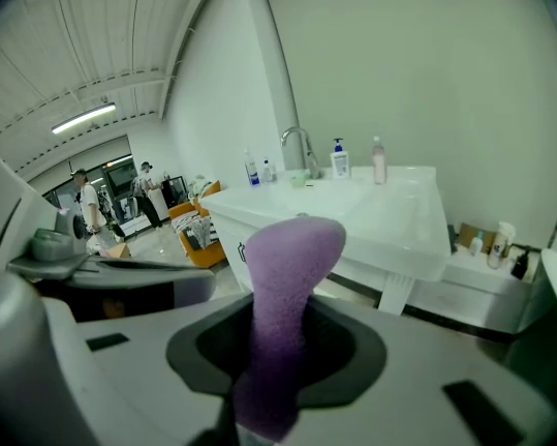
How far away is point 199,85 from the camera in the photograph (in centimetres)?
122.7

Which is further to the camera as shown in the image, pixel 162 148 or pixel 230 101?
pixel 162 148

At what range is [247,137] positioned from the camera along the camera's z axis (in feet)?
3.46

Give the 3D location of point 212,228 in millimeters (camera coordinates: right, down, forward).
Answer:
(-543, 46, 1229)

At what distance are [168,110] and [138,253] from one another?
9.650 feet

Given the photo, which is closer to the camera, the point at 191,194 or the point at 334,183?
the point at 334,183

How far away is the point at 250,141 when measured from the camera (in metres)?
1.05

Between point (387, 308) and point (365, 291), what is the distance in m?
0.09

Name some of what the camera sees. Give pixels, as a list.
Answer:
- cloth (291, 254)
- ceiling strip lamp (83, 118)

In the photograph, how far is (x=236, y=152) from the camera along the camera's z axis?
4.105 feet

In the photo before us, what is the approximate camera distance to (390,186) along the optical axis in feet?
1.46

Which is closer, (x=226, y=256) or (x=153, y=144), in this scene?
(x=226, y=256)

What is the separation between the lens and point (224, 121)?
3.866ft

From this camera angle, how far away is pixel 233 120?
3.582ft

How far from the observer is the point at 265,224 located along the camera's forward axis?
39.8 cm

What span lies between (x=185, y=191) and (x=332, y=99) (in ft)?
12.66

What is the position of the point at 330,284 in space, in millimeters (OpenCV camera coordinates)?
(145, 173, 416)

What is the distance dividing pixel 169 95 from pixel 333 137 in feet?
11.12
